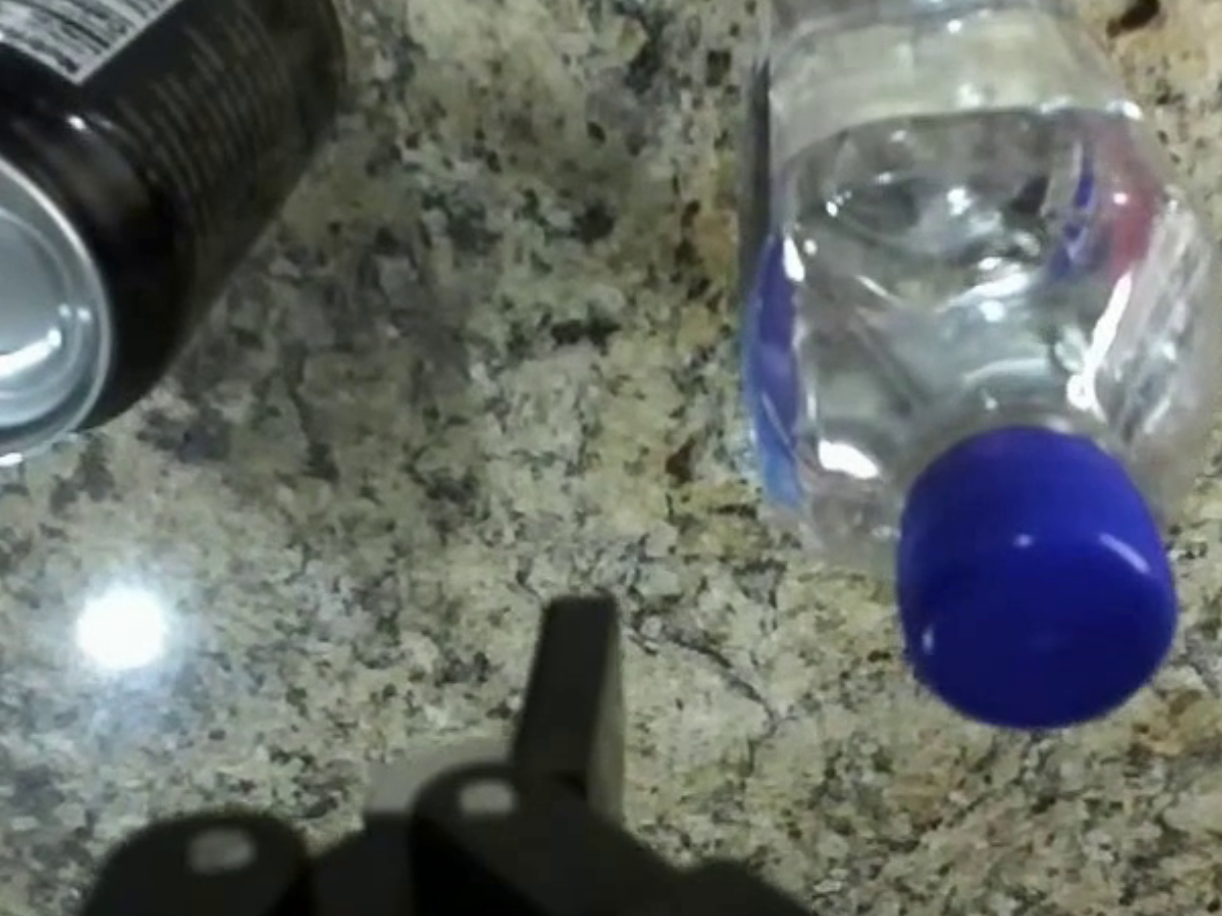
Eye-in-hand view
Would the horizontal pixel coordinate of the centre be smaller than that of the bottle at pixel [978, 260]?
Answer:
Yes.
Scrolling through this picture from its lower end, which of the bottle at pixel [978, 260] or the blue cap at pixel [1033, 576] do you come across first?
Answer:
The blue cap.
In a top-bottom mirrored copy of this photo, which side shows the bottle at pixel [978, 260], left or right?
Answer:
Right.
